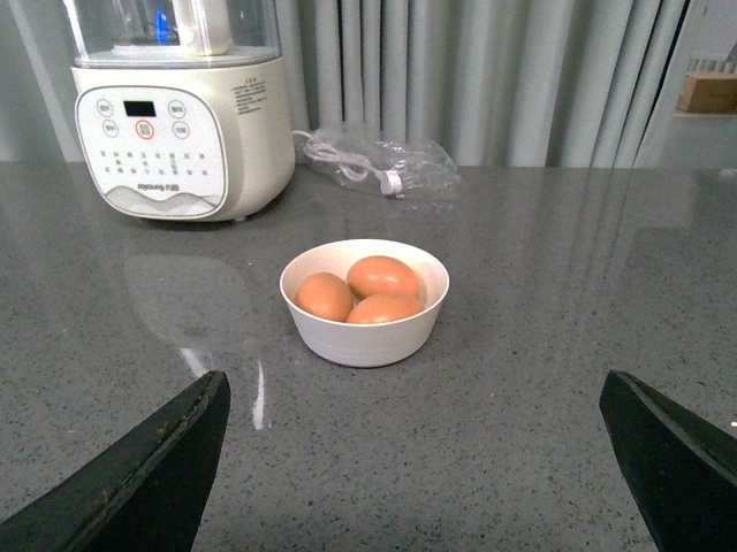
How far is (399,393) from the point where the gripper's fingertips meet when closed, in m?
0.199

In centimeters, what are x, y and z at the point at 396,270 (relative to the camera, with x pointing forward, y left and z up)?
(34.9, -2.0, 0.8)

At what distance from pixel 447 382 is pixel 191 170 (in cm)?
32.9

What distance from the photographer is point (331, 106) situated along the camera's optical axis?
2.237 ft

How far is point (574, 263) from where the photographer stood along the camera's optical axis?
1.469 ft

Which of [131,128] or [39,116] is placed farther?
[39,116]

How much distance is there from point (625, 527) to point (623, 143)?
645 mm

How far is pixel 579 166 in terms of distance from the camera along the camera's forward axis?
72.7 centimetres

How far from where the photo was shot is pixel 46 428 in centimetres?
26.9

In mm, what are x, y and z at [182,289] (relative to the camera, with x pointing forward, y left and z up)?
(407, 167, -7)

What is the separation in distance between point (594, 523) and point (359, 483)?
0.377ft

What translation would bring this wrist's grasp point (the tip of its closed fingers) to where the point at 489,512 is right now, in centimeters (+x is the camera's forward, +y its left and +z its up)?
(12.2, -5.1, -9.0)

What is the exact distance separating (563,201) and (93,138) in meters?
0.549

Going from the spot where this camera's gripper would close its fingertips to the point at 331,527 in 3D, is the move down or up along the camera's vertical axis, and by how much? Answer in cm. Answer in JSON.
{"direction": "down", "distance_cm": 9.5}

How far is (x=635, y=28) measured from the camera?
60.4 cm

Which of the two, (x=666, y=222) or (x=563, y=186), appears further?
(x=563, y=186)

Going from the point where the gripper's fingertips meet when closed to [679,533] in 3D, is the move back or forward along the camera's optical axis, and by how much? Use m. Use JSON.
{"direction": "back", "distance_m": 0.023}

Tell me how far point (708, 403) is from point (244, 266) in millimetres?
380

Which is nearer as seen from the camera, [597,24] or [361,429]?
[361,429]

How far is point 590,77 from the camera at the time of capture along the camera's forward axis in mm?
651

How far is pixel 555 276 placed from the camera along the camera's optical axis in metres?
0.425

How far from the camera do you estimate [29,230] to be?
0.520m

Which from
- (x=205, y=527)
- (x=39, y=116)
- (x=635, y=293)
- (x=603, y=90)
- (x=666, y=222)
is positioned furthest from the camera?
(x=39, y=116)

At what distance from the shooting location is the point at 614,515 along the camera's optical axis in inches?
8.66

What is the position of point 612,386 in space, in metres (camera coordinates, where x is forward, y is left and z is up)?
(0.097, -0.051, -0.022)

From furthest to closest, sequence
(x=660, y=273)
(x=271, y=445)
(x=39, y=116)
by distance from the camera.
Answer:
1. (x=39, y=116)
2. (x=660, y=273)
3. (x=271, y=445)

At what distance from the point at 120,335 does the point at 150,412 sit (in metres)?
0.097
